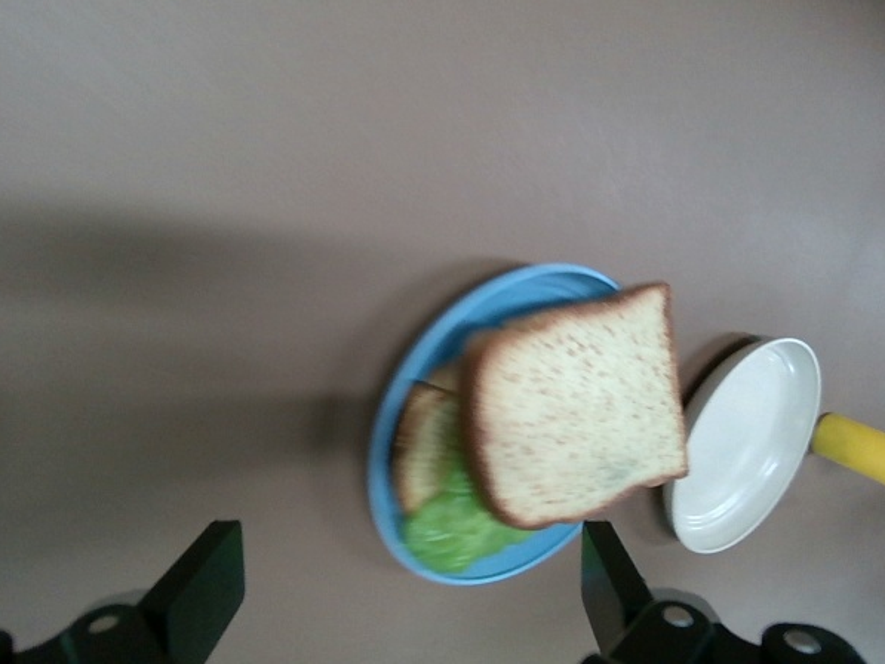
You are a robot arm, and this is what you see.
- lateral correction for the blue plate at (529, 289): right
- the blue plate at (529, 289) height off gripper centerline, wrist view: 6.2 centimeters up
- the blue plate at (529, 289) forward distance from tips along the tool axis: 15.8 centimeters
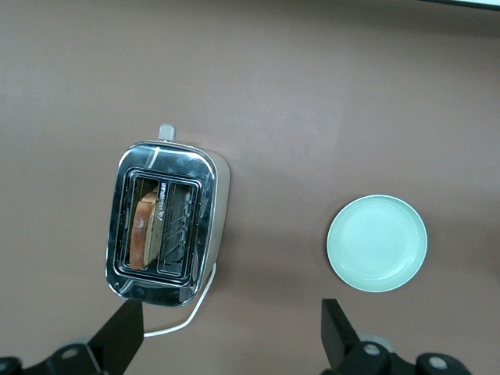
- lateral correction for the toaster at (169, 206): left
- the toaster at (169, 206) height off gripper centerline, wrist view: 1.2 centimeters up
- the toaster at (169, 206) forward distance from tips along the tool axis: 30.1 centimeters
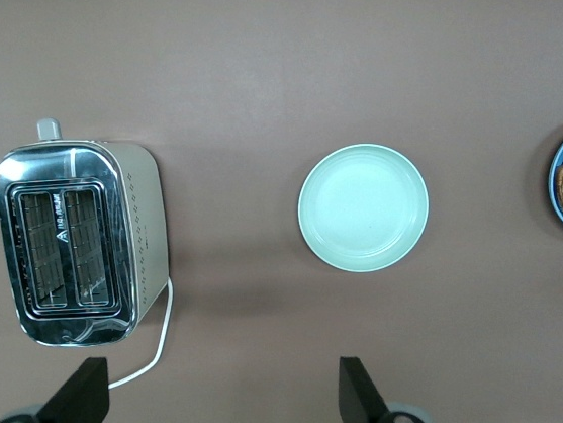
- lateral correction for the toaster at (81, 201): left
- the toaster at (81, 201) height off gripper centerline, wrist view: 5.3 centimeters up
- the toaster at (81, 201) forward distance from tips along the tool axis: 31.4 centimeters
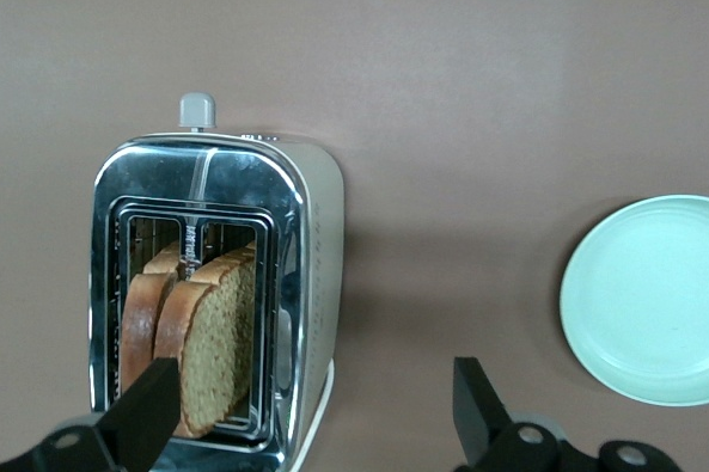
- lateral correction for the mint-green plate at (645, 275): right
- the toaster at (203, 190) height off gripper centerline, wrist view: 5.0 centimeters up
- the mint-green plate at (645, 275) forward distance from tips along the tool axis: 27.0 centimeters
